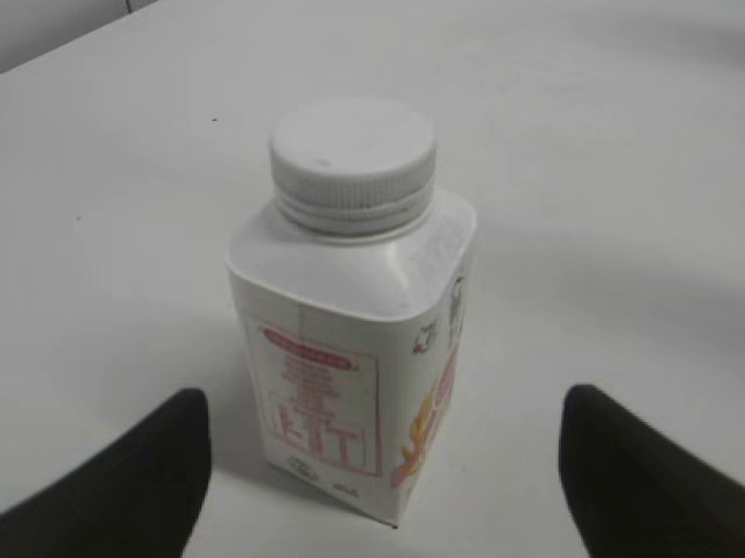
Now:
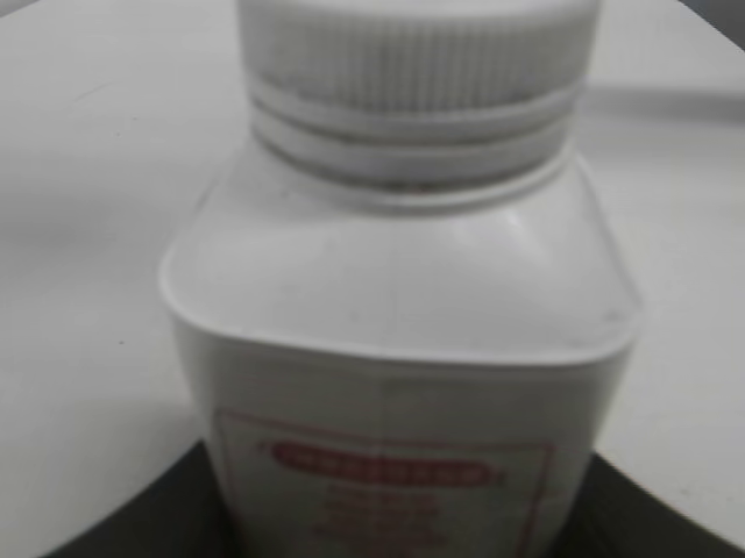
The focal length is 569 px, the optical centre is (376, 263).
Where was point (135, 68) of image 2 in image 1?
out of view
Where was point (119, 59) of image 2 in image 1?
out of view
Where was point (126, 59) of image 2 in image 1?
out of view
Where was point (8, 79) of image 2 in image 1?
out of view
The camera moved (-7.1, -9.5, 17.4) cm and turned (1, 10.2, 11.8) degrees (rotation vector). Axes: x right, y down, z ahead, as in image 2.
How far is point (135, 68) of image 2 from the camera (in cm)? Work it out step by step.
Match in image 1: out of view, so can't triangulate
Depth ≈ 33.5 cm
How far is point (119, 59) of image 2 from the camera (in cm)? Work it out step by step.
Match in image 1: out of view, so can't triangulate
Depth ≈ 34.1 cm
